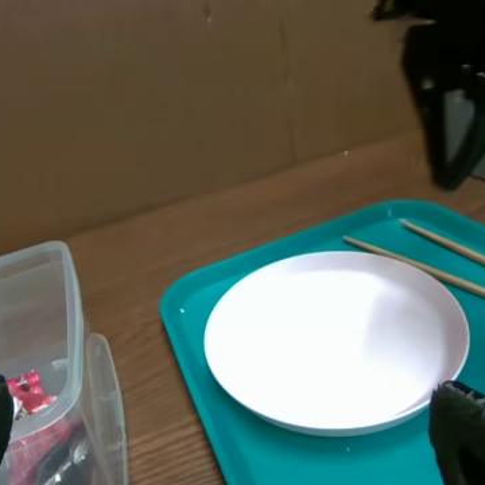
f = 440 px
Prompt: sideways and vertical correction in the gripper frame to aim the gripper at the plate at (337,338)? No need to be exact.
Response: It's 0.09 meters to the right and 0.14 meters down.

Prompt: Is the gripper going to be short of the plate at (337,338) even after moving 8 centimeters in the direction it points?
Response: Yes

